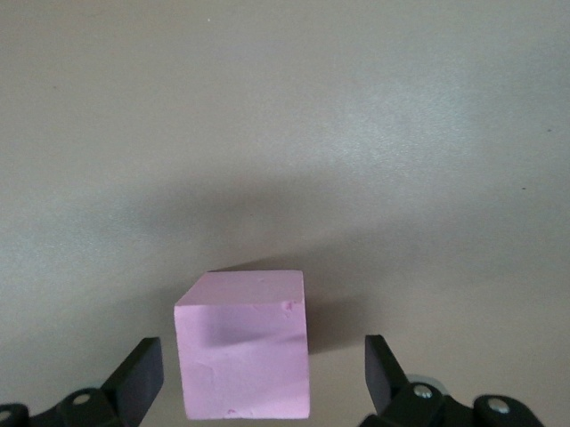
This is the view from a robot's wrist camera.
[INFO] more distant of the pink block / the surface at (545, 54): the surface at (545, 54)
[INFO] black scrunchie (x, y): not in view
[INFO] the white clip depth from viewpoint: not in frame
